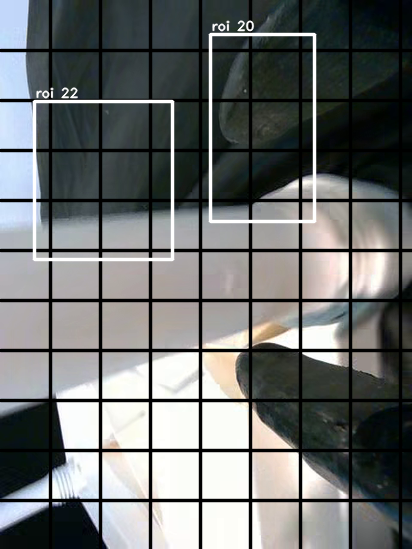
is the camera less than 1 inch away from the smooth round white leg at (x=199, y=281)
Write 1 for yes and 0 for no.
0
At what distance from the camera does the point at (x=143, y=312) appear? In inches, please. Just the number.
3
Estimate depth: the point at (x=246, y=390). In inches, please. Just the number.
3
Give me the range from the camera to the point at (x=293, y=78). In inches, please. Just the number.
3
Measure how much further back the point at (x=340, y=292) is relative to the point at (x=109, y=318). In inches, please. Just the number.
2
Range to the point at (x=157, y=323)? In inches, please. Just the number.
3
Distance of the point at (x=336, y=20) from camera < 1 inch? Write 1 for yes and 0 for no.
0
